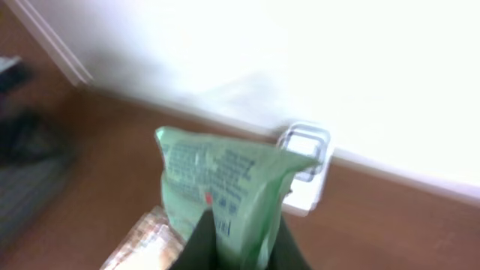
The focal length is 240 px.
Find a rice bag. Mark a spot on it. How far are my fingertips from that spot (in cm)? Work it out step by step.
Where the fingertips would meet: pixel (237, 223), depth ≈ 9.5 cm
Rice bag: pixel (229, 175), depth ≈ 8.0 cm
Ahead = object depth − fingertip depth = 8.0 − 9.5 = -1.5 cm
Right of the fingertips ≈ -0.3 cm
Down from the fingertips ≈ -2.2 cm
Straight-line distance = √(ahead² + right² + down²) = √((-1.5)² + (-0.3)² + (-2.2)²) = 2.7 cm
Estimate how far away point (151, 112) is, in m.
0.691
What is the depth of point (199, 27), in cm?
44.6
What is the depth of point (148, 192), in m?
0.519
